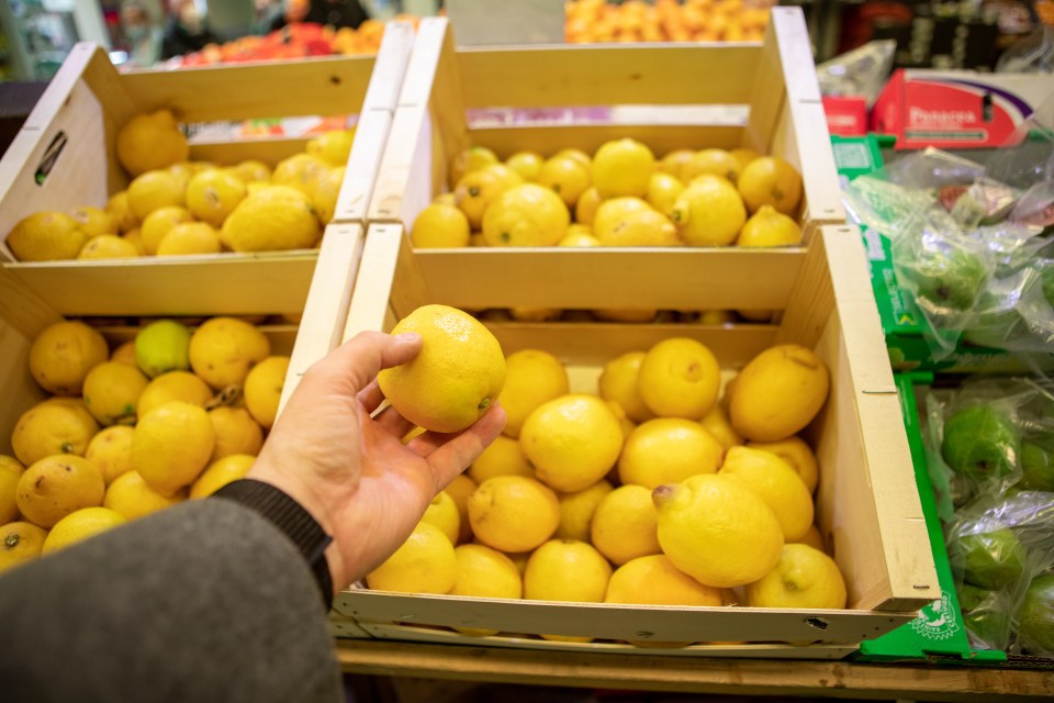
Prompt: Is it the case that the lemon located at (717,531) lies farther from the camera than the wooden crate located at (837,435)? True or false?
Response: false

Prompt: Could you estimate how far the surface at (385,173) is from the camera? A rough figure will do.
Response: I'd say 22 inches.

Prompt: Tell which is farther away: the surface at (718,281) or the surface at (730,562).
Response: The surface at (718,281) sits farther back.

